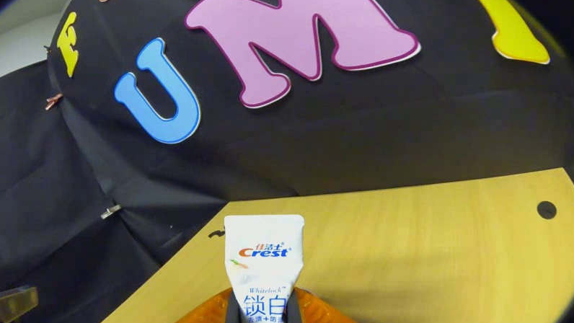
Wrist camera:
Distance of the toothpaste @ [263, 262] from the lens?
12.2 cm

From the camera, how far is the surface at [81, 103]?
70.1 cm

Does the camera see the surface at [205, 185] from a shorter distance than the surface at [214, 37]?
no

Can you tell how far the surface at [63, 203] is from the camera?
68.7 cm

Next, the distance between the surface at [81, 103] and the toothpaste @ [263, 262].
112.4 cm

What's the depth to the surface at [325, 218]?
53.6 cm

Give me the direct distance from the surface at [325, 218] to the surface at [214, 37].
52.0 cm

